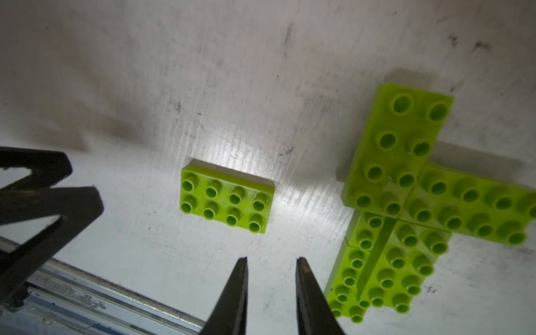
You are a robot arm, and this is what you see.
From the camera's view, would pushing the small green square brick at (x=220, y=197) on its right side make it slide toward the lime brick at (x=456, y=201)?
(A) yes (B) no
(B) no
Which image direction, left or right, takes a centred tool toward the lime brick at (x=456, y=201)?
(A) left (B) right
(B) right
